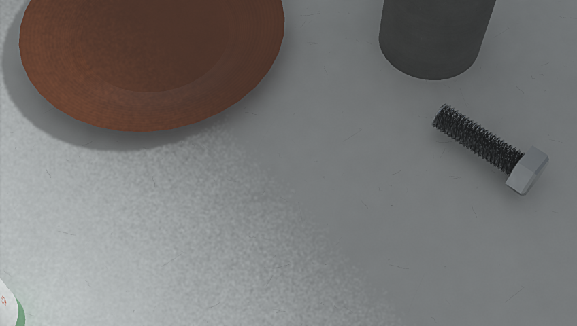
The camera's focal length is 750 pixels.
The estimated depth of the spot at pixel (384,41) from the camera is 57.5cm.
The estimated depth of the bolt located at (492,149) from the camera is 51.5cm.
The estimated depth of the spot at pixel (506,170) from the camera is 51.7cm.
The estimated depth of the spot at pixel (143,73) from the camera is 57.2cm.
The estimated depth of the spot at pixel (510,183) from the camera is 50.6cm.
